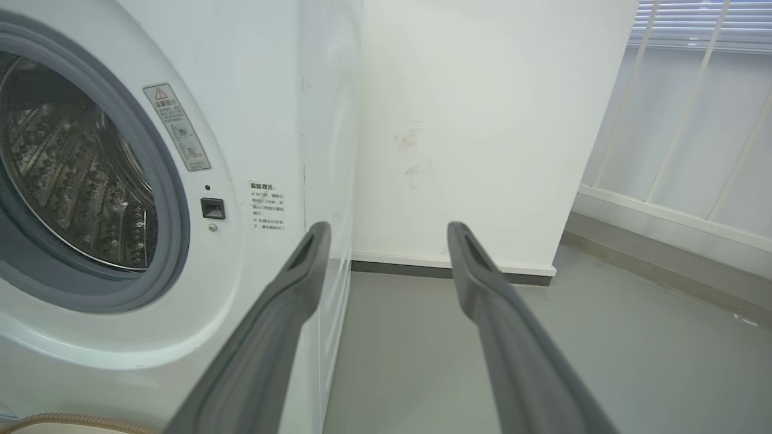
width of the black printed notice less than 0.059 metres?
yes
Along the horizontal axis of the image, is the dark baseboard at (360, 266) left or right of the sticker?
right
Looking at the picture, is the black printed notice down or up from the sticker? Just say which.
down
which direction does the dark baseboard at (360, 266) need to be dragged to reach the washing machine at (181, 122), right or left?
left
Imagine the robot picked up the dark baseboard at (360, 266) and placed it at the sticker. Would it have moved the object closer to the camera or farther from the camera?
closer
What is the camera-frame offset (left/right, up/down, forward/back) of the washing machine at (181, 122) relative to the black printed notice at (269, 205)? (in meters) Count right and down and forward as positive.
(-0.079, -0.078, -0.012)
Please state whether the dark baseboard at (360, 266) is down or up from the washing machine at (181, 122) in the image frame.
down
